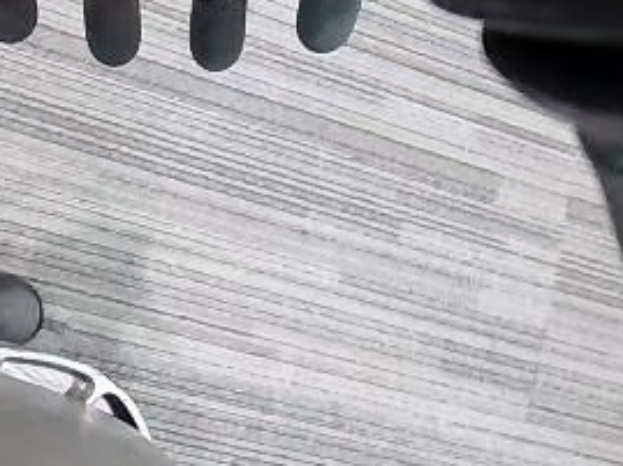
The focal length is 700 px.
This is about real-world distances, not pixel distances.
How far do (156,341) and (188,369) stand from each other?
0.126 feet

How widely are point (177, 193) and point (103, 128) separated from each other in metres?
0.086

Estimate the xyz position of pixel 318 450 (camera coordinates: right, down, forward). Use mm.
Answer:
(5, 198, 659)

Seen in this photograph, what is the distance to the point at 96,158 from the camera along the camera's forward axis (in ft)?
1.925

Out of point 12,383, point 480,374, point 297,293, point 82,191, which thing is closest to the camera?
point 12,383

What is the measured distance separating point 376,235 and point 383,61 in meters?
0.167

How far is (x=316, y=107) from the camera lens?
668 millimetres

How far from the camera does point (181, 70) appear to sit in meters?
0.618

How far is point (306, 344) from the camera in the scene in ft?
2.160

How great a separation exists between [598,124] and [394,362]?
628 millimetres

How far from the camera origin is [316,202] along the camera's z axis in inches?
26.20

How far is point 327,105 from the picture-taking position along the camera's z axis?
0.672 metres

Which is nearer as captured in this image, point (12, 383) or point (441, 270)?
point (12, 383)

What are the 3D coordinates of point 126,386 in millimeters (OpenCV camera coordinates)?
(-159, 132, 594)

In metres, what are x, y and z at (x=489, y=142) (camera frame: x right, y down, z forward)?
(0.173, -0.090, 0.740)

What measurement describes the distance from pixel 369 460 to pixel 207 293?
0.220m

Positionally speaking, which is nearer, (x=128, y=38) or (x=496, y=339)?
(x=128, y=38)

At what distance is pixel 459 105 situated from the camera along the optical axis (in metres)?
0.727

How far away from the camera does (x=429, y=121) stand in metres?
0.714

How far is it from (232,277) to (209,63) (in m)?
0.460

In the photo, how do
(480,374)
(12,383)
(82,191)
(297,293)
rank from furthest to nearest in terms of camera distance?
(480,374) > (297,293) > (82,191) > (12,383)

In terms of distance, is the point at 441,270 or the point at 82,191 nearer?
the point at 82,191

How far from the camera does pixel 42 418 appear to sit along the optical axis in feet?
0.472
